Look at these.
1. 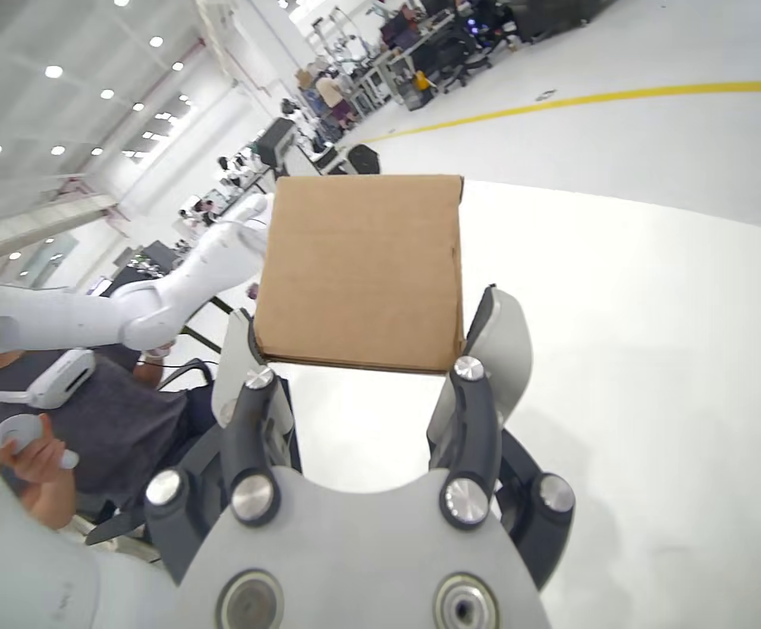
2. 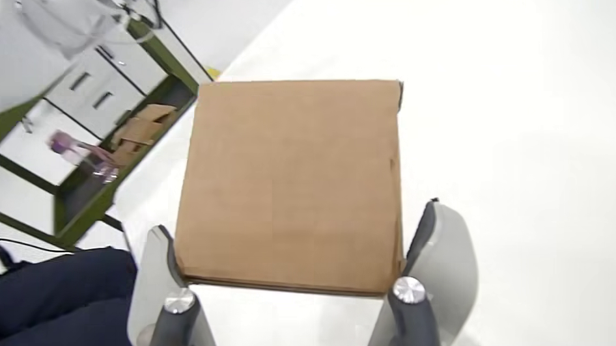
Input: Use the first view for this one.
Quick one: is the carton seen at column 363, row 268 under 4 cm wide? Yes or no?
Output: No.
